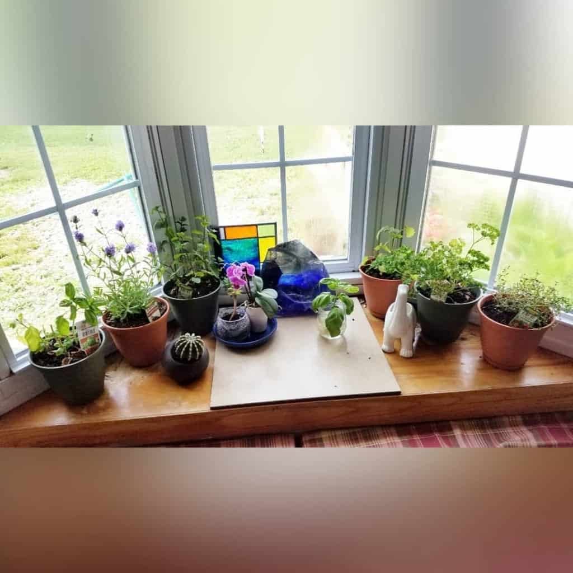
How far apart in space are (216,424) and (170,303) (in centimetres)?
38

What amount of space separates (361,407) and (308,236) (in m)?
0.63

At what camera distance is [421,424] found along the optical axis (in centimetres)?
125

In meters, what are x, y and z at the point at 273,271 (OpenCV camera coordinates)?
(-0.04, -0.05, 1.40)

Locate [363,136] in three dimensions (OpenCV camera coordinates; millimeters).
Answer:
(242, -470, 1350)

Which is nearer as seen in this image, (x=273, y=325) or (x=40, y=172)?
(x=40, y=172)

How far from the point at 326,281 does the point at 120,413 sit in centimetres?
70

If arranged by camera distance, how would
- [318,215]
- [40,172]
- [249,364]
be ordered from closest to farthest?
[40,172]
[249,364]
[318,215]

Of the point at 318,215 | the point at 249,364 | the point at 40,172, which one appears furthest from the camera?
the point at 318,215

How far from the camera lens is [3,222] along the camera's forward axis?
103cm

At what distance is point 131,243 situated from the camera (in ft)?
3.87

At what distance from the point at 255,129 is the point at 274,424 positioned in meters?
0.87

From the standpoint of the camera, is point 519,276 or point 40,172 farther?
point 519,276

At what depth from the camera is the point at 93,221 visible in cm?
122

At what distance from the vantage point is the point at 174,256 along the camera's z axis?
132 cm

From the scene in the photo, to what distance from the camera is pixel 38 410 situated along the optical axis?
114 cm

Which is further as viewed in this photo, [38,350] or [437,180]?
[437,180]

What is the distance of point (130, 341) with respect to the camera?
1202 millimetres

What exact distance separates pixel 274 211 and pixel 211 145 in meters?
0.30

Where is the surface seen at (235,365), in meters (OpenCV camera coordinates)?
(-0.15, 0.23, 1.27)

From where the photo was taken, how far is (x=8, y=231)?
41.6 inches

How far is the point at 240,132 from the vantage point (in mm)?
1371

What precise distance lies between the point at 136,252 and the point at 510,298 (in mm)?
1111
